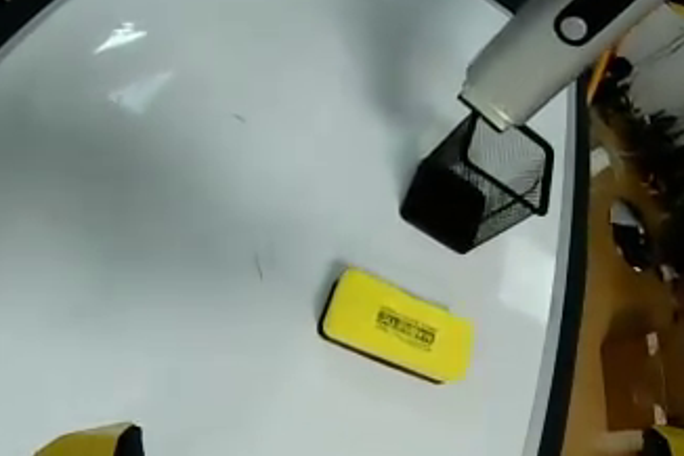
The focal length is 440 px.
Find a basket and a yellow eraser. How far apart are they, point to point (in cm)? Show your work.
Basket: at (481, 181), depth: about 31.0 cm
Yellow eraser: at (374, 318), depth: about 29.7 cm
Difference in the image plane: about 12.1 cm
Depth difference = 31.0 - 29.7 = 1.3 cm
Total distance = sqrt(difference in the image plane^2 + depth difference^2) = sqrt(12.1^2 + 1.3^2) = 12.2 cm
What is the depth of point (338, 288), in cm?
29.4
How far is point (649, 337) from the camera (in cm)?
136.0
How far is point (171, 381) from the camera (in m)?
0.244
